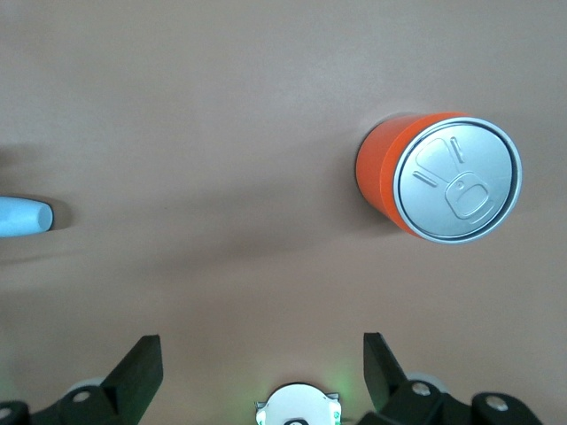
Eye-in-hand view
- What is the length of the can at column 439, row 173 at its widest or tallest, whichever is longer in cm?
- 23.6 cm.
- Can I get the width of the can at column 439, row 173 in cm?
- 16.5 cm.
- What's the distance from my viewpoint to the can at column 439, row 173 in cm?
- 42.8 cm.
